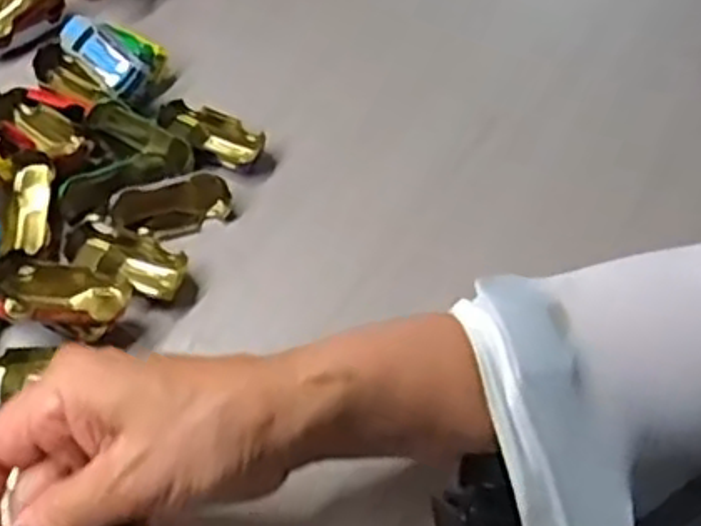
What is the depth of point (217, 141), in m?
0.548
